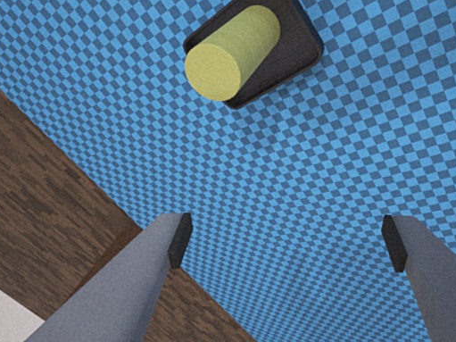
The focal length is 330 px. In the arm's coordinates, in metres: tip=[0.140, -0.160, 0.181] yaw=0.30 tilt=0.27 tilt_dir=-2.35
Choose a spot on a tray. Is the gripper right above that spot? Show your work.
Tray: pixel (288, 45)
Going straight down, the gripper lands at: (350, 24)
Error right in the image ≈ -0.045 m
Error up in the image ≈ -0.018 m
Image right, in the arm's axes = (cos(yaw), sin(yaw)) = (cos(0.30), sin(0.30)) = (0.955, 0.296)
Image up, in the arm's axes = (-sin(yaw), cos(yaw)) = (-0.296, 0.955)
Move = error right × image right + error up × image up = -0.045 × (0.955, 0.296) + (-0.018) × (-0.296, 0.955) = (-0.038, -0.031) m
New position = tip + move = (0.140, -0.160) + (-0.038, -0.031) = (0.102, -0.191) m
Length of the move = √((-0.038)² + (-0.031)²) = 0.049 m
Lined up (within 0.02 m)? 0.049 ≥ 0.02, so no
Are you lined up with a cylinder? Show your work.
Cylinder: pixel (232, 54)
Going straight down, the gripper lands at: (350, 24)
Error right in the image ≈ -0.057 m
Error up in the image ≈ 0.005 m, ignoring height (the point only appears below the landing spot because of the viewpoint)
Image right, in the arm's axes = (cos(yaw), sin(yaw)) = (cos(0.30), sin(0.30)) = (0.955, 0.296)
Image up, in the arm's axes = (-sin(yaw), cos(yaw)) = (-0.296, 0.955)
Move = error right × image right + error up × image up = -0.057 × (0.955, 0.296) + 0.005 × (-0.296, 0.955) = (-0.056, -0.012) m
New position = tip + move = (0.140, -0.160) + (-0.056, -0.012) = (0.084, -0.172) m
Length of the move = √((-0.056)² + (-0.012)²) = 0.057 m
Lined up (within 0.02 m)? 0.057 ≥ 0.02, so no
